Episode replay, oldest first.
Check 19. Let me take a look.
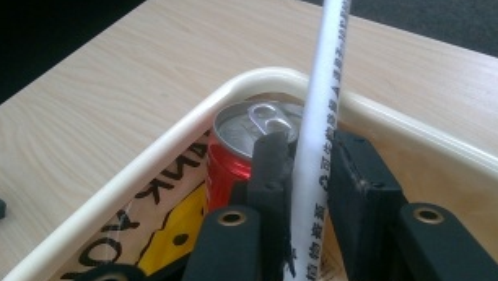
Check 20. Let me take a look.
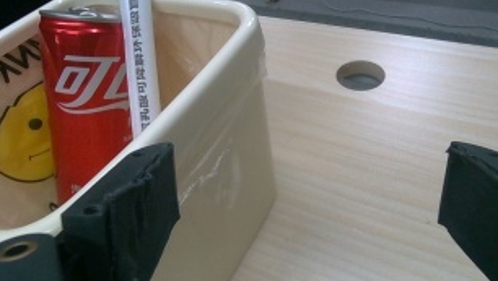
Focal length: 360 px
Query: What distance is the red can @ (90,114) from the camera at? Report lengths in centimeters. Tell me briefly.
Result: Maybe 21.8 cm.
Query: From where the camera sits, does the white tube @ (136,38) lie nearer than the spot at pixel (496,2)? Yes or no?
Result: Yes.
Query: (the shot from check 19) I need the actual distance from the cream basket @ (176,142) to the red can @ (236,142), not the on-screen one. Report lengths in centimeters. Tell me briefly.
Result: Roughly 4.2 cm in a straight line.
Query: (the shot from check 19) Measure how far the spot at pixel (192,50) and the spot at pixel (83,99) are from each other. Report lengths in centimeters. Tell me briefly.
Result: Around 13.7 cm, point to point.
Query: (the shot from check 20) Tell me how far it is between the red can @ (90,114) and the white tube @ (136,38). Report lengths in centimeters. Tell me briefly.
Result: Approximately 5.3 cm.
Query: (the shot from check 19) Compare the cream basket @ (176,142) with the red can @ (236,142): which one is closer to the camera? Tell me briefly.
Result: The red can is closer.
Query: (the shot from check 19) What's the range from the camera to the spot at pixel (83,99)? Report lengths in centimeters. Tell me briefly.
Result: It's roughly 42.1 cm from the lens.
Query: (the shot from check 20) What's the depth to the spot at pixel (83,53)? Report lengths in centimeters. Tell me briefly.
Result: Its depth is about 20.7 cm.
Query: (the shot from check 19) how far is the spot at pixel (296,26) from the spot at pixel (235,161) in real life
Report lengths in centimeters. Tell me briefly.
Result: I get 33.4 cm.
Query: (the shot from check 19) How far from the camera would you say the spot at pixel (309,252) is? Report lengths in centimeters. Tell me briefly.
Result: Depth: 8.4 cm.
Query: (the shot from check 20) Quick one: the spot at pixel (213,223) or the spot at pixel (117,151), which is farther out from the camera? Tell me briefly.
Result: The spot at pixel (117,151) sits farther back.
